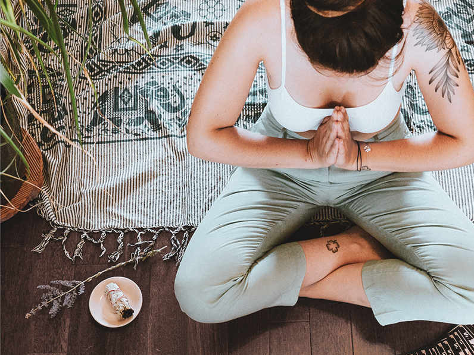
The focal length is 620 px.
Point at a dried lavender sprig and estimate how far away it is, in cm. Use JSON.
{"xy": [87, 280], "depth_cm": 138.1}
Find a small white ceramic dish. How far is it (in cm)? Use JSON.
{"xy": [105, 305], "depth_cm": 136.0}
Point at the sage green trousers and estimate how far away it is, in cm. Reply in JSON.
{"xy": [370, 201], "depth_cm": 129.3}
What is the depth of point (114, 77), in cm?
153.3
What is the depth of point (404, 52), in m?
1.112
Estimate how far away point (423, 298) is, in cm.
124.6
